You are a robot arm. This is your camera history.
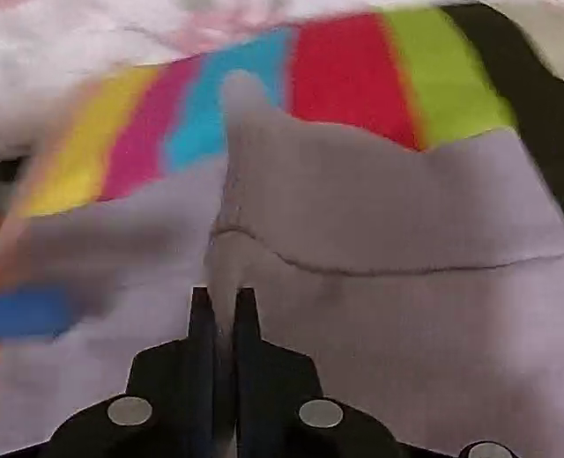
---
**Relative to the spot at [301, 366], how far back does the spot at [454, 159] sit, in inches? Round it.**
5 inches

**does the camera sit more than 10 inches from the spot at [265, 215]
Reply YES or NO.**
NO

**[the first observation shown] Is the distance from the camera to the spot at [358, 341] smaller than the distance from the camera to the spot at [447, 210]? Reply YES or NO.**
YES

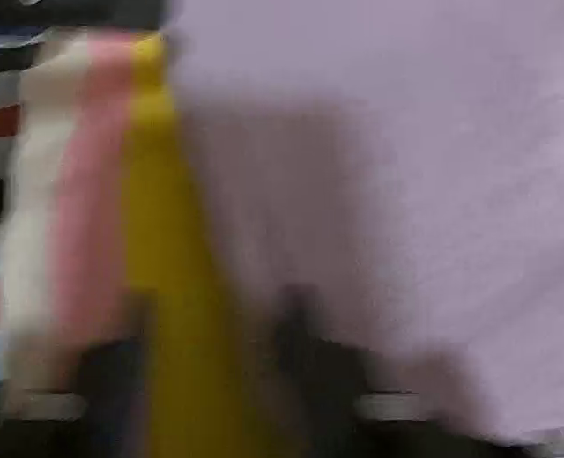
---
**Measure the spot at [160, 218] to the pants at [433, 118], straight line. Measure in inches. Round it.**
4 inches

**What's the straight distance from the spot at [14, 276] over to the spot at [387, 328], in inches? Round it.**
4 inches

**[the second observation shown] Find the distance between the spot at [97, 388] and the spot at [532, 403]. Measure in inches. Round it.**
4 inches

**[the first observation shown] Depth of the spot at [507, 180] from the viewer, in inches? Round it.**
9 inches

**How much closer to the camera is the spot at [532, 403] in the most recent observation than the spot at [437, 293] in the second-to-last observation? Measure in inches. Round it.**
3 inches

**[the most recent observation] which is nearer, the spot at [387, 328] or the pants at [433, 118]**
the spot at [387, 328]

